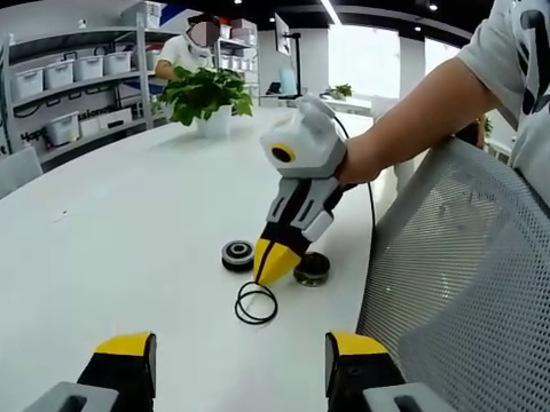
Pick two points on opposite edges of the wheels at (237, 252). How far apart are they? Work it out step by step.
True span ~ 3.9 cm
Edges: (237, 240), (237, 271)
Span in the image = 271 - 240 = 31 px
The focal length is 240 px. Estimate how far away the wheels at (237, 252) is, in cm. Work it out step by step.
Distance from the camera = focal length * true span / span in the image = 240 * 3.9 / 31 = 30.2 cm
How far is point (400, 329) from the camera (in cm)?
20.7
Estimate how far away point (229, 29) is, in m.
3.138
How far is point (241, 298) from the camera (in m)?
0.252
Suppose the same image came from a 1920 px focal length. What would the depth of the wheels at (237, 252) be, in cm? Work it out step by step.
Distance from the camera = focal length * true span / span in the image = 1920 * 3.9 / 31 = 241.5 cm
